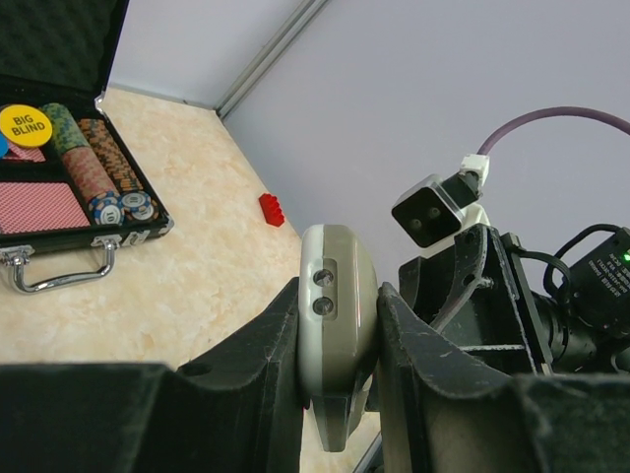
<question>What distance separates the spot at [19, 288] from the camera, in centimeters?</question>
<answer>About 40.7 centimeters.</answer>
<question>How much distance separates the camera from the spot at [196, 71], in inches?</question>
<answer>Depth: 33.9 inches.</answer>
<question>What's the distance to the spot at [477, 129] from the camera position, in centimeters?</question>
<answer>Looks like 74.6 centimeters.</answer>
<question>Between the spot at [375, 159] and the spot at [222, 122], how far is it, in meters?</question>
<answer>About 0.395 meters apart.</answer>
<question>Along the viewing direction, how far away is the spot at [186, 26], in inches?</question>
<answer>The depth is 29.5 inches.</answer>
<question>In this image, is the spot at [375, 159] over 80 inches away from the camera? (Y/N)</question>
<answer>N.</answer>
